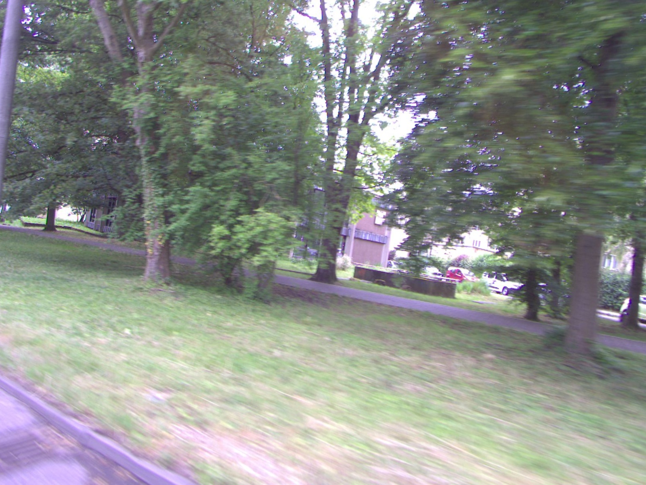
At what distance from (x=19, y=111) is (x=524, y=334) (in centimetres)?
1305

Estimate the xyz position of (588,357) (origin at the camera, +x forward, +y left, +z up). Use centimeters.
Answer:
(686, -460, -192)

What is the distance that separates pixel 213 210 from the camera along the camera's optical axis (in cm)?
916

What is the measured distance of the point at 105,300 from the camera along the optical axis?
7.42 meters

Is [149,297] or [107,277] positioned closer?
[149,297]

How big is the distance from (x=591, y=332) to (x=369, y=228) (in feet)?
100

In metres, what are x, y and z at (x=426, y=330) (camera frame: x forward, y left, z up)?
(9.09, -2.39, -1.93)

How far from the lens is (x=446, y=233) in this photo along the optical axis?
22.4 feet

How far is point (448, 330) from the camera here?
9.11 meters

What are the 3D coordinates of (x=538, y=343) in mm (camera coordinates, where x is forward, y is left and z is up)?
(8866, -4838, -2179)

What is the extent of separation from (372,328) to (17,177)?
1248cm

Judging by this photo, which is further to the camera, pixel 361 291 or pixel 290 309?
pixel 361 291

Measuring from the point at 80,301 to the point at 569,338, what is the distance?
863cm

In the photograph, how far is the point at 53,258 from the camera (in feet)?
44.8

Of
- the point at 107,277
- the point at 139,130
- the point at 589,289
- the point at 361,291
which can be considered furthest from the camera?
the point at 361,291

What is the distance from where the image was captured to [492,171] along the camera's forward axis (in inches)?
203

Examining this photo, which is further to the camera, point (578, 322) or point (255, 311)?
point (255, 311)

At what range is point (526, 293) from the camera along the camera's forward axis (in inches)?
540

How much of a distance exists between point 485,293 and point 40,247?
23.1 metres

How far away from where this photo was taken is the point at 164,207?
9668 millimetres

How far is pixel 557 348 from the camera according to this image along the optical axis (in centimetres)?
711

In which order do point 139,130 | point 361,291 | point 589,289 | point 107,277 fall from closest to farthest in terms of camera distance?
point 589,289
point 139,130
point 107,277
point 361,291

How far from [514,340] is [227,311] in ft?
20.8
